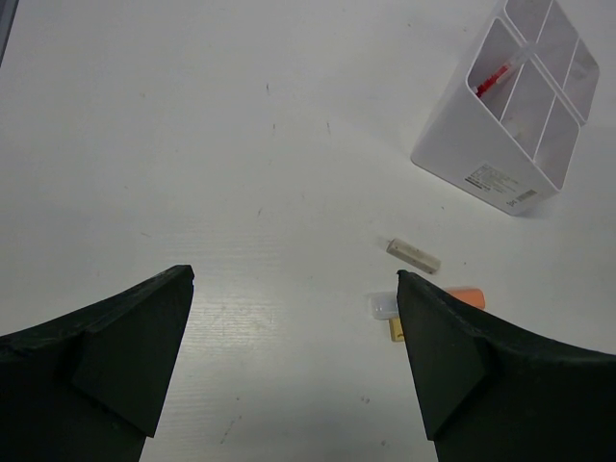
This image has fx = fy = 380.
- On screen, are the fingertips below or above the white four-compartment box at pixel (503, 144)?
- below
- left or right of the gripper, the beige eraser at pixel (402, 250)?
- right
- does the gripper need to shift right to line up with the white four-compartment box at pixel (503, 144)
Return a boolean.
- true
